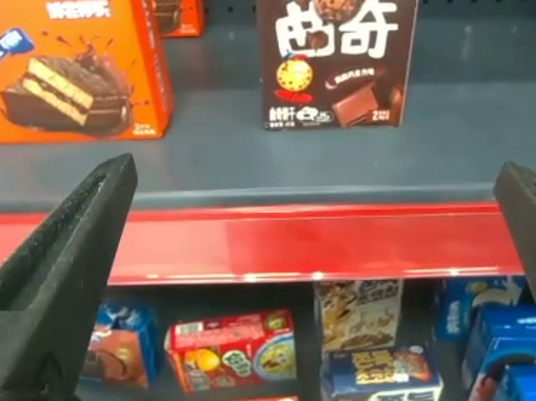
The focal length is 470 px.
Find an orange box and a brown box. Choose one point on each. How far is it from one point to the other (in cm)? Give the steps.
Orange box: pixel (22, 60), depth: about 27.0 cm
Brown box: pixel (339, 32), depth: about 26.4 cm
Difference in the image plane: about 18.5 cm
Depth difference = 27.0 - 26.4 = 0.6 cm
Straight-line distance = sqrt(difference in the image plane^2 + depth difference^2) = sqrt(18.5^2 + 0.6^2) = 18.5 cm
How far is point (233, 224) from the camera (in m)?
0.249
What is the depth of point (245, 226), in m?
0.249
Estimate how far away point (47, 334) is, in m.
0.076
